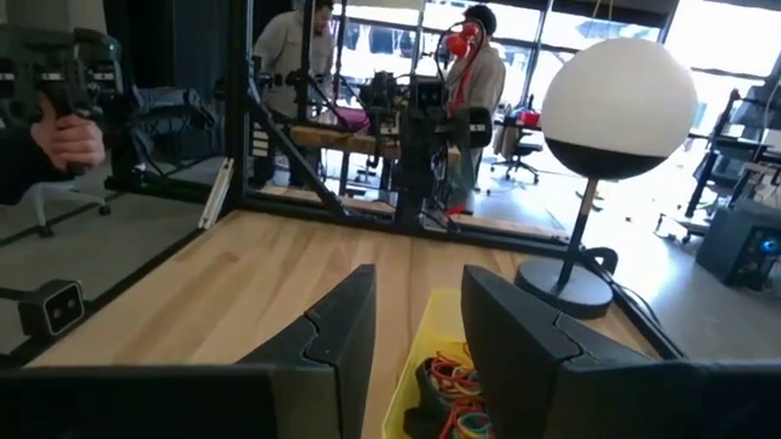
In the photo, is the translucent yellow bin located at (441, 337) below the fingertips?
yes
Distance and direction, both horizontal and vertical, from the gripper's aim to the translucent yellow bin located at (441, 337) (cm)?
5.7 cm to the right, 26.9 cm down
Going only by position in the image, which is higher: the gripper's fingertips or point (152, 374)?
the gripper's fingertips
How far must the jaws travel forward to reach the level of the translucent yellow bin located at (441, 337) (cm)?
32.9 cm
